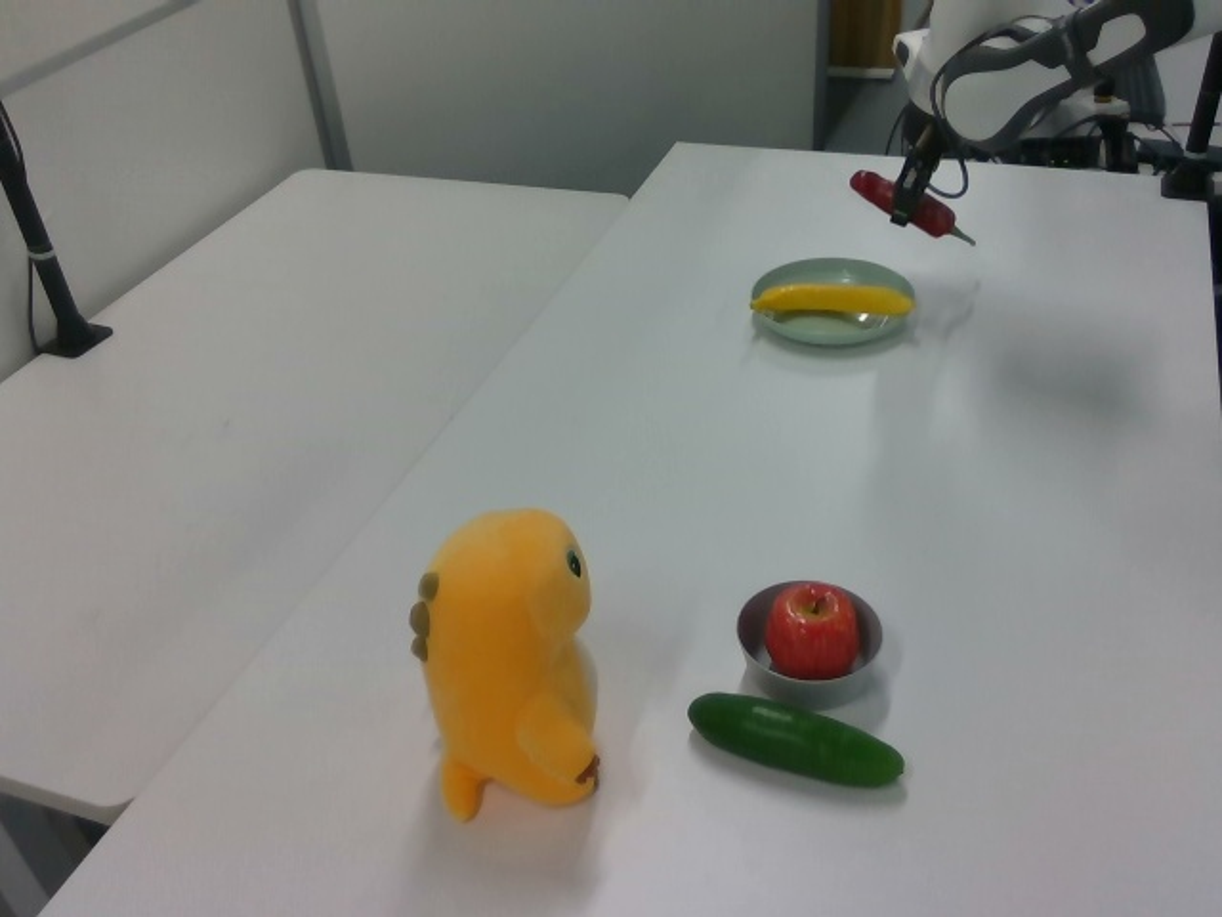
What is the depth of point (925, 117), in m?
1.301
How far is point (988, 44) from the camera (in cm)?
113.8
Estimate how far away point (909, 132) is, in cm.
133.0
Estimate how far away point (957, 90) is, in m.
1.133
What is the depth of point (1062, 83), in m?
1.066
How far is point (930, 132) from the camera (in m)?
1.309
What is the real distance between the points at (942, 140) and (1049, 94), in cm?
23.7
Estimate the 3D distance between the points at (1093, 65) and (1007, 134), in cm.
11.1
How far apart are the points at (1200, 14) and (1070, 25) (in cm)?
10.5
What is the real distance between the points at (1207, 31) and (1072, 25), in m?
0.109
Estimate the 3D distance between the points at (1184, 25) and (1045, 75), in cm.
12.3
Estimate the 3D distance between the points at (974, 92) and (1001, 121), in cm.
3.8
